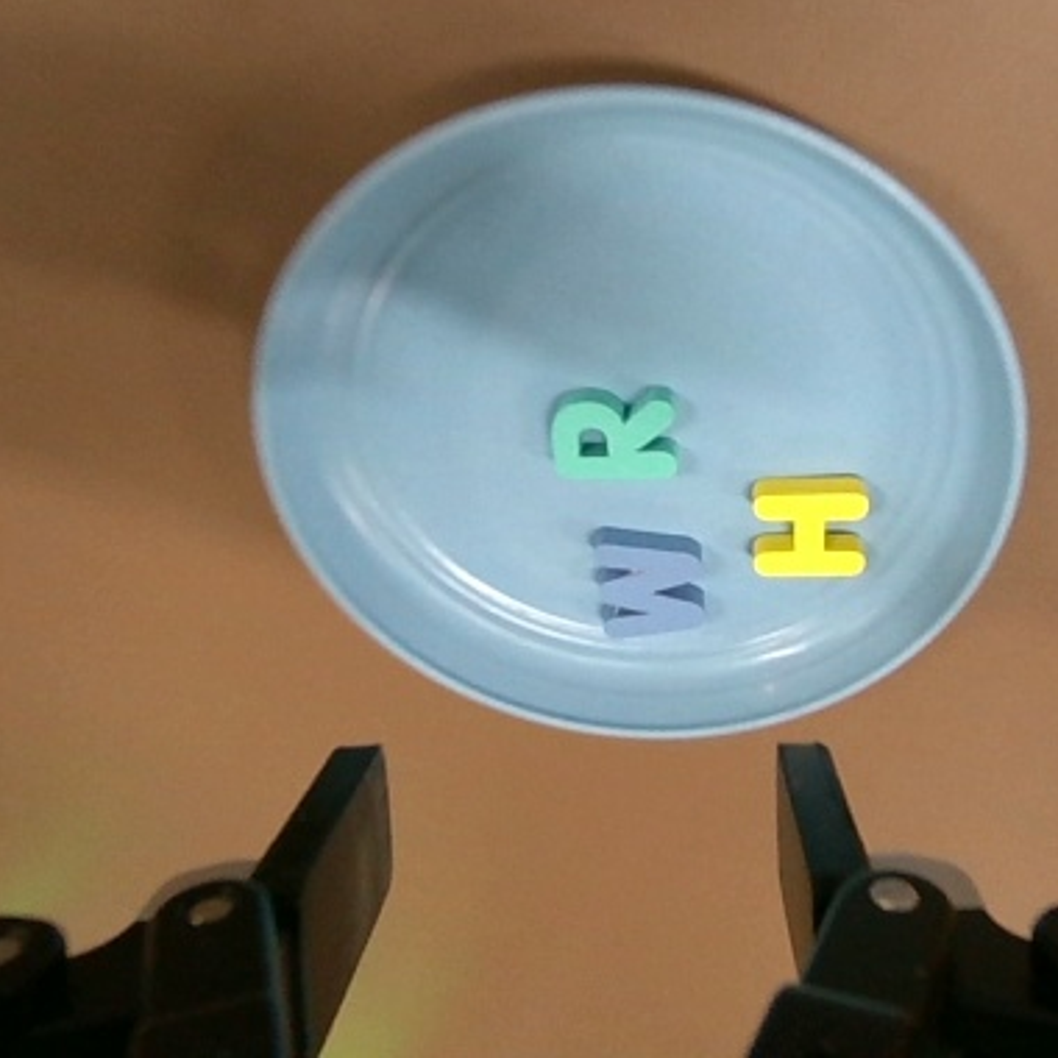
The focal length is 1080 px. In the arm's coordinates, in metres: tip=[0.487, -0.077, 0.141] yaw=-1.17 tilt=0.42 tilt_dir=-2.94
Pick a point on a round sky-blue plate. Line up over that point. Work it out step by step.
Round sky-blue plate: pixel (625, 293)
Spot straight below the gripper: (649, 356)
Offset right in the image ≈ -0.007 m
Offset up in the image ≈ 0.018 m
Image right, in the arm's axes = (cos(yaw), sin(yaw)) = (cos(-1.17), sin(-1.17)) = (0.390, -0.921)
Image up, in the arm's axes = (-sin(yaw), cos(yaw)) = (0.921, 0.390)
Move = offset right × image right + offset up × image up = -0.007 × (0.390, -0.921) + 0.018 × (0.921, 0.390) = (0.014, 0.013) m
New position = tip + move = (0.487, -0.077) + (0.014, 0.013) = (0.501, -0.064) m
Distance to move = √(0.014² + 0.013²) = 0.019 m
Lined up already (within 0.02 m)? 0.019 < 0.02, so yes
